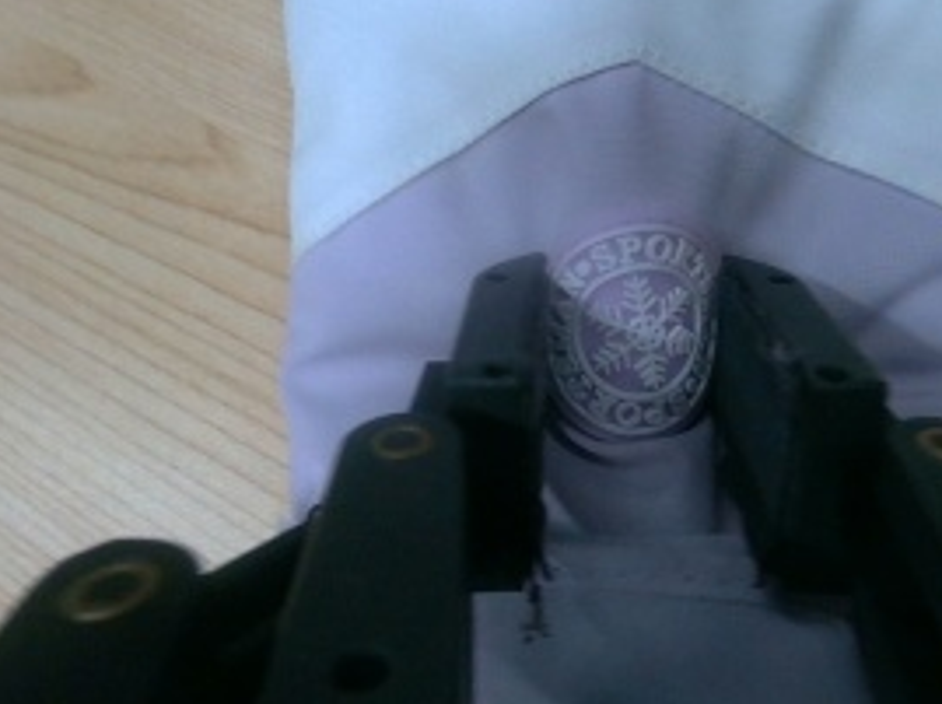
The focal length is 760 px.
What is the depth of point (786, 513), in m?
0.073
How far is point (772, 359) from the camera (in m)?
0.077
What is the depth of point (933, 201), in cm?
8.9
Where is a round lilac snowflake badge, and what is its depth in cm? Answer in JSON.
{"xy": [635, 281], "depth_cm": 8.7}
